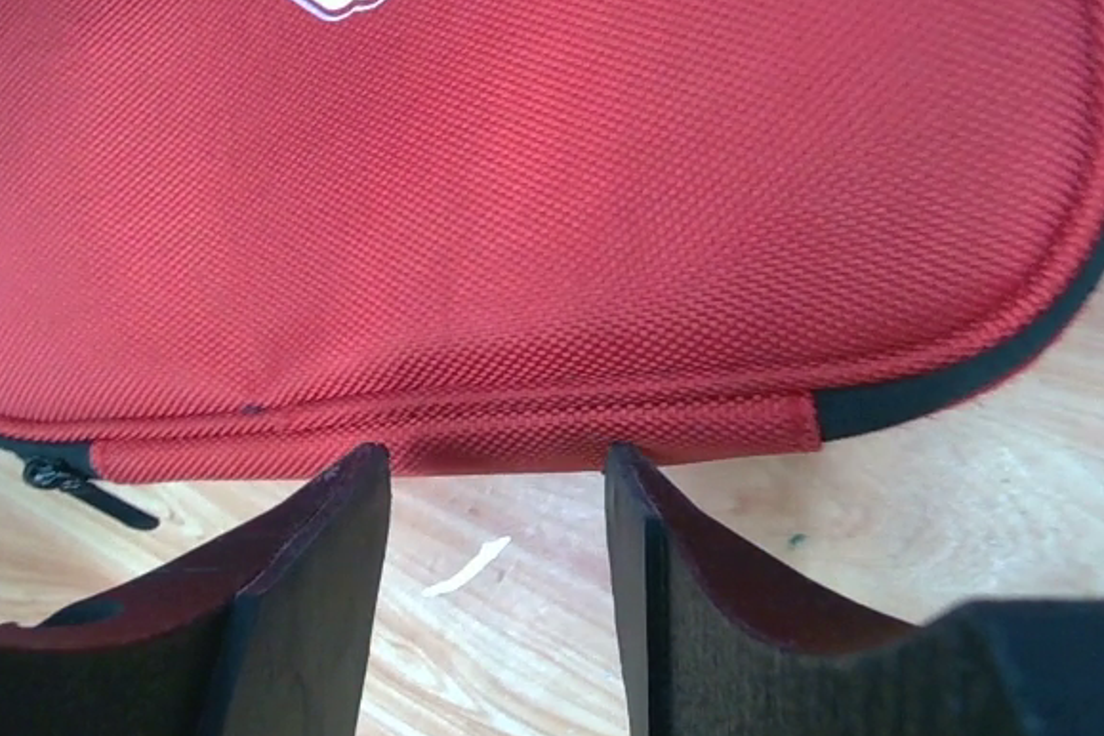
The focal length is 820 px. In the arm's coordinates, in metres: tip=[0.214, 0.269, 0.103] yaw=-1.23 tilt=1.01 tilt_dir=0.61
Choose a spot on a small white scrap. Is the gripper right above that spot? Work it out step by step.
Small white scrap: at (492, 546)
Going straight down, the gripper lands at: (520, 464)
Offset right in the picture ≈ -0.043 m
Offset up in the picture ≈ -0.028 m
Picture right, in the arm's axes = (cos(yaw), sin(yaw)) = (cos(-1.23), sin(-1.23)) = (0.334, -0.942)
Picture up, in the arm's axes = (-sin(yaw), cos(yaw)) = (0.942, 0.334)
Move = offset right × picture right + offset up × picture up = -0.043 × (0.334, -0.942) + (-0.028) × (0.942, 0.334) = (-0.041, 0.031) m
Goal = tip + move = (0.214, 0.269) + (-0.041, 0.031) = (0.173, 0.300) m
Distance to move = √((-0.041)² + 0.031²) = 0.051 m
Lined up (within 0.02 m)? 0.051 ≥ 0.02, so no
